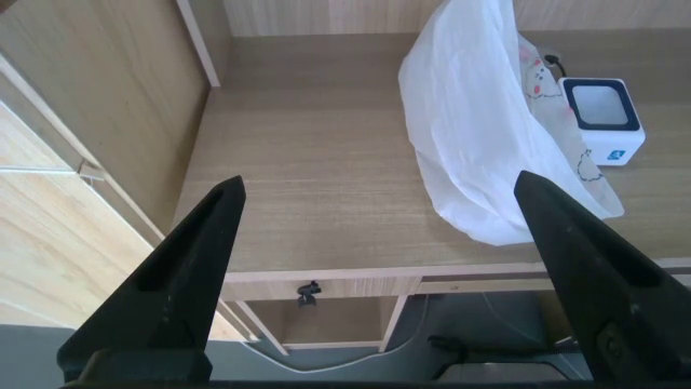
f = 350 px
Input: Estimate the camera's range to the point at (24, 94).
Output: 0.281 metres
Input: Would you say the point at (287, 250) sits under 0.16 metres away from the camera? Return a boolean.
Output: False
